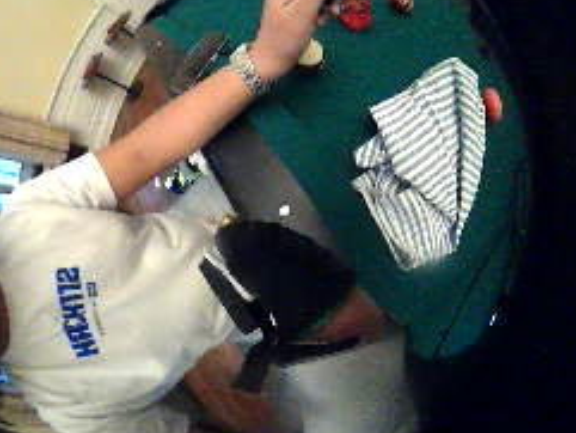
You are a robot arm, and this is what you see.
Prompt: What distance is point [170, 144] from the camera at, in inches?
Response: 8.7 inches

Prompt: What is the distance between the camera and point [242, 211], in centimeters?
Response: 26.8 centimeters

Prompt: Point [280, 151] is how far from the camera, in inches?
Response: 10.0 inches

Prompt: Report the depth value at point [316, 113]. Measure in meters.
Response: 0.261 meters

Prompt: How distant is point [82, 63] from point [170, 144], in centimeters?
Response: 232.0 centimeters

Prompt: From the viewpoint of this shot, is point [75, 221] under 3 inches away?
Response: no

